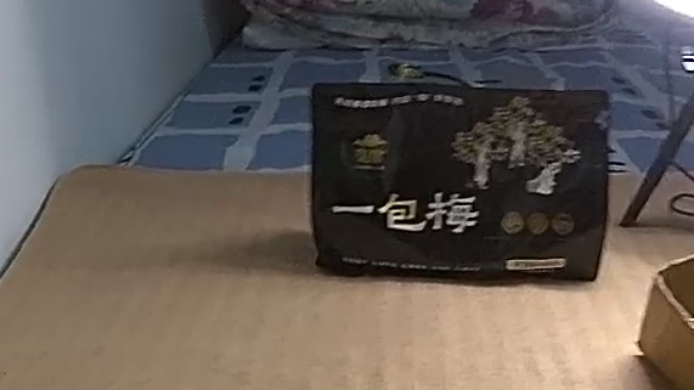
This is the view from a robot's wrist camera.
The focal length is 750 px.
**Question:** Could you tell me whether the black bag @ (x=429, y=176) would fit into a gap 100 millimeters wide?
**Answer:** no

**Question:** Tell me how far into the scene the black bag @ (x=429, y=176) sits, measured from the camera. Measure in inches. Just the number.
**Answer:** 22.7

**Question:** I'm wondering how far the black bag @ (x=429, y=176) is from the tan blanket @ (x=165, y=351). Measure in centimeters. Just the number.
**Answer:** 23.8

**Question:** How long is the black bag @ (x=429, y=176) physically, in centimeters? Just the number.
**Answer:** 23.2

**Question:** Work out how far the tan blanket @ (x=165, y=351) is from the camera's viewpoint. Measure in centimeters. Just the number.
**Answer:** 51.1

